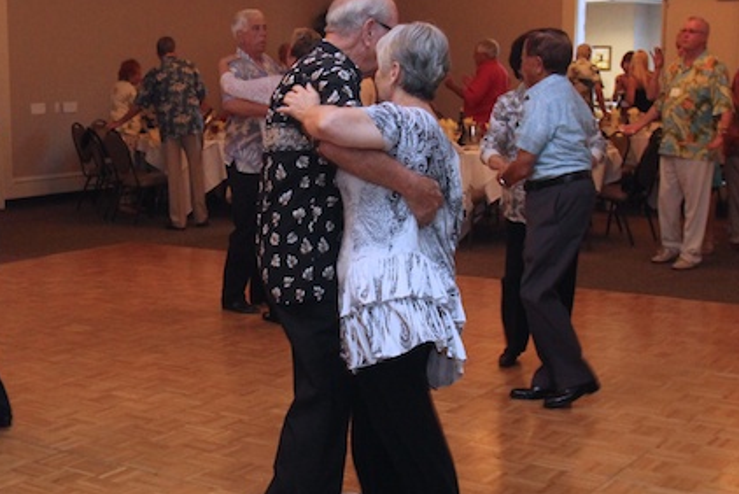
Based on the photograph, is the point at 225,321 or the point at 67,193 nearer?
the point at 225,321

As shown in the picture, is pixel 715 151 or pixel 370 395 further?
pixel 715 151

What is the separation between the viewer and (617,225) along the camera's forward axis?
11604 millimetres

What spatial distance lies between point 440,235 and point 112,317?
4258mm

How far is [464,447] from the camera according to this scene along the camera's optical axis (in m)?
4.90

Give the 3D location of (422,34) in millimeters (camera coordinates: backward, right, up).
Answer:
(-3294, 136, 553)

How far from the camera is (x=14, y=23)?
12.5 m

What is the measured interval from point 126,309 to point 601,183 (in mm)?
4270

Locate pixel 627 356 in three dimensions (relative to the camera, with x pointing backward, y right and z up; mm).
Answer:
(-6504, 1301, -557)

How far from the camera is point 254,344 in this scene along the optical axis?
661 centimetres

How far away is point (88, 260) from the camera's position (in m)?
9.41

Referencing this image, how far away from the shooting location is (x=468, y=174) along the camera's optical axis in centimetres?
982

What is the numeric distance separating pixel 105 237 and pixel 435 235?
7.65 m

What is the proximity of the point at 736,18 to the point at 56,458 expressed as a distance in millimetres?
11390

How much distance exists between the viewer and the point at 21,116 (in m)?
12.6

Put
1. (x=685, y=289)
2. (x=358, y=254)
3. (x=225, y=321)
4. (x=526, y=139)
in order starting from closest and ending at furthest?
(x=358, y=254) < (x=526, y=139) < (x=225, y=321) < (x=685, y=289)

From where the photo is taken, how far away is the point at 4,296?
7849 mm

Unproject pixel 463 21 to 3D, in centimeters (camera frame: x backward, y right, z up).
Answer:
(-1603, 116, 283)

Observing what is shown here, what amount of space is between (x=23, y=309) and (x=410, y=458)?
4.66 metres

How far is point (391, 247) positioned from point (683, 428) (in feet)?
7.99

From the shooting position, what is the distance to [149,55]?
14067mm

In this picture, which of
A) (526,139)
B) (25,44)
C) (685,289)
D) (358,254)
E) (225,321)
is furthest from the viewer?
(25,44)

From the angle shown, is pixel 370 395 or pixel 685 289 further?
pixel 685 289
